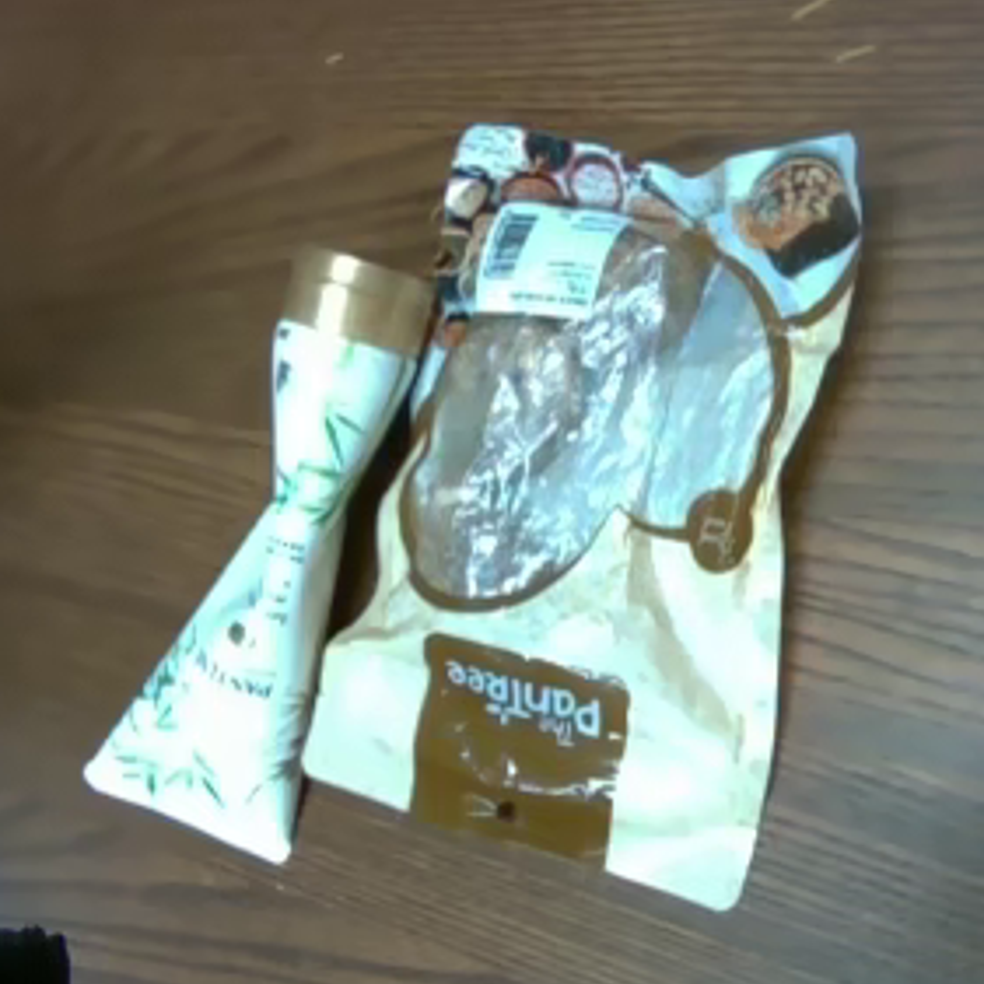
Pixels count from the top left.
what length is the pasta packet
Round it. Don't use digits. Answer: Twenty-two centimetres.
